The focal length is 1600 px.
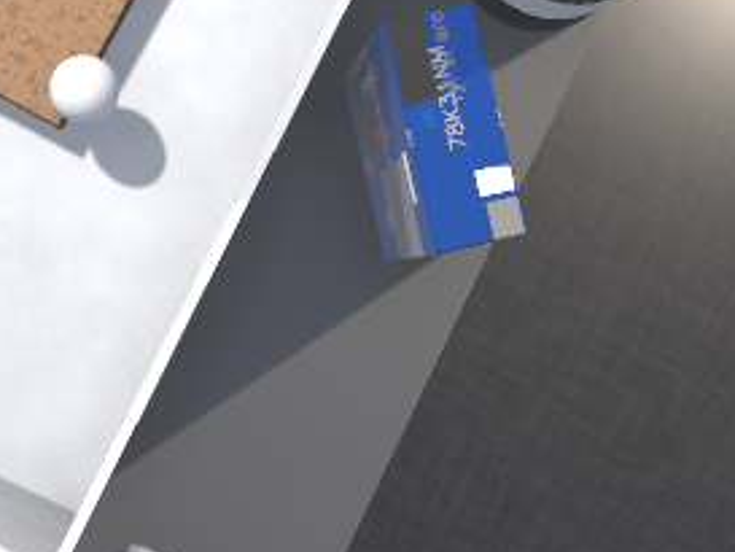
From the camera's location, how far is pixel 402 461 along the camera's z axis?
1.480 metres

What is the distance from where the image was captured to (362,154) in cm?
79.5

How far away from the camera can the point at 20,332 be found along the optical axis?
0.779m

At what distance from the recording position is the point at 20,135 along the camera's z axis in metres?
0.779

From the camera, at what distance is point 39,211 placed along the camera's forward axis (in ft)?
2.558

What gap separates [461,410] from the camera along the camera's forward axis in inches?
58.53

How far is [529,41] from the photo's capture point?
0.810 meters

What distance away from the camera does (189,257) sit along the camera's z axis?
0.788m
